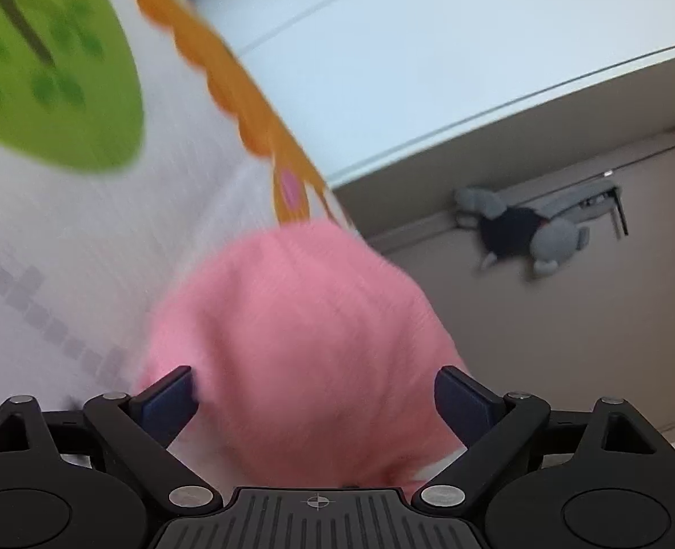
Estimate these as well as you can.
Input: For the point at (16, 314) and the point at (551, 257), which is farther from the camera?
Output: The point at (551, 257)
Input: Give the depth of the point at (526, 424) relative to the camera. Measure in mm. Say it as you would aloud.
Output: Eighty-six millimetres
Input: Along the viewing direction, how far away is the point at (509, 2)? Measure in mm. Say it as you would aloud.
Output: Six hundred nineteen millimetres
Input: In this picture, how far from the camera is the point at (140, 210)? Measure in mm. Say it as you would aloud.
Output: Two hundred millimetres
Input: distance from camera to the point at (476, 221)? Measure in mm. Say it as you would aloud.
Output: One thousand ninety-five millimetres
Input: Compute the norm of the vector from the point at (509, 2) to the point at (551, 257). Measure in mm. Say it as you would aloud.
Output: Five hundred ninety-six millimetres
